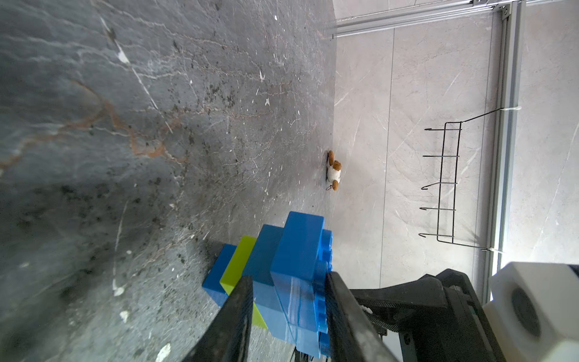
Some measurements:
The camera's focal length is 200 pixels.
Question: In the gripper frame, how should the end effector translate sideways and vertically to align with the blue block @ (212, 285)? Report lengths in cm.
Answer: 5 cm to the left; 4 cm down

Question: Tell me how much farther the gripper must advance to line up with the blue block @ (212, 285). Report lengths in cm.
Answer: ~3 cm

